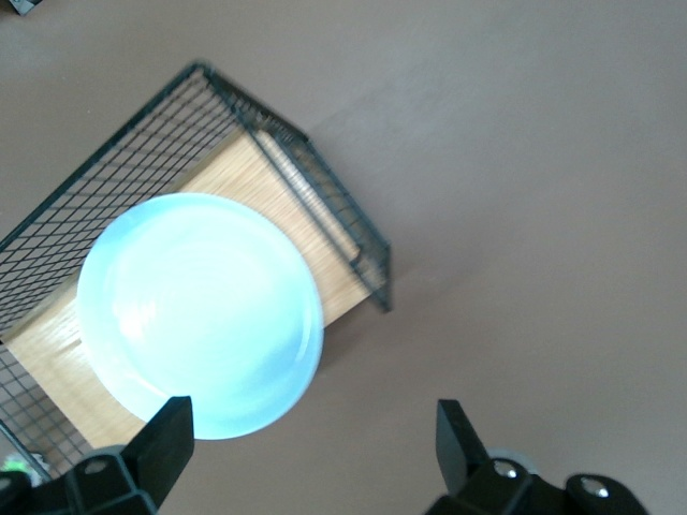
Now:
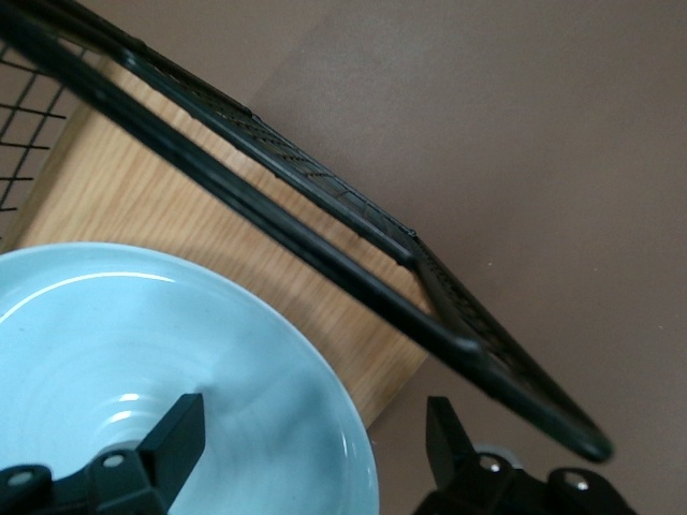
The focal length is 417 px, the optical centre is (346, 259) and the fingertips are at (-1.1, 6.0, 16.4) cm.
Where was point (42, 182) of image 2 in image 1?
[203, 163]
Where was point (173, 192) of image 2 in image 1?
[264, 185]
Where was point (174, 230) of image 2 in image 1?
[259, 202]
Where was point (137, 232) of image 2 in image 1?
[241, 198]
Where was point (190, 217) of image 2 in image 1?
[269, 198]
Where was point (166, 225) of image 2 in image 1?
[256, 199]
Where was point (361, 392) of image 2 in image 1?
[327, 307]
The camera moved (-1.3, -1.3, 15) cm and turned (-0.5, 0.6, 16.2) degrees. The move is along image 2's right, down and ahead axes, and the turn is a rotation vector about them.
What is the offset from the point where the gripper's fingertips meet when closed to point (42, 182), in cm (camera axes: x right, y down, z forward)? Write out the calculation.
Match in image 1: (203, 163)
Lens distortion: small
With the camera's turn undone = (203, 163) rotated by (0.5, -0.6, -16.2) degrees = (176, 203)
Parallax in x = 176 - 42 = 134 px
Pixels from centre = 176 - 346 = -170 px
Depth = (focal length × move right - pixels from centre × move ahead) / parallax = (417 × (-1.3) - (-170) × 15) / 134 = (-542.1 - (-2550)) / 134 = 2007.9 / 134 = 15.0 cm
Right of the camera ≈ -11.1 cm
Down from the camera ≈ -2.8 cm
From the fingertips = (right, down, depth) - fingertips = (-11.1, -2.8, 15.0) - (-1.1, 6.0, 16.4) = (-10.0, -8.8, -1.4) cm
Between the fingers? no
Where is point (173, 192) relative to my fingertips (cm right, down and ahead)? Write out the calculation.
Match in image 1: (264, 185)
Lens distortion: small
With the camera's turn undone = (264, 185) rotated by (0.5, -0.6, -16.2) degrees = (241, 208)
Parallax in x = 241 - 173 = 68 px
Pixels from centre = 241 - 346 = -105 px
Depth = (focal length × move right - pixels from centre × move ahead) / parallax = (417 × (-1.3) - (-105) × 15) / 68 = (-542.1 - (-1575)) / 68 = 1032.9 / 68 = 15.2 cm
Right of the camera = (x - centre x) × depth / focal length = (173 - 346) × 15.2 / 417 = -6.3 cm
Down from the camera = (y - centre y) × depth / focal length = (192 - 259) × 15.2 / 417 = -2.4 cm
From the fingertips = (right, down, depth) - fingertips = (-6.3, -2.4, 15.2) - (-1.1, 6.0, 16.4) = (-5.2, -8.4, -1.2) cm
Between the fingers? no
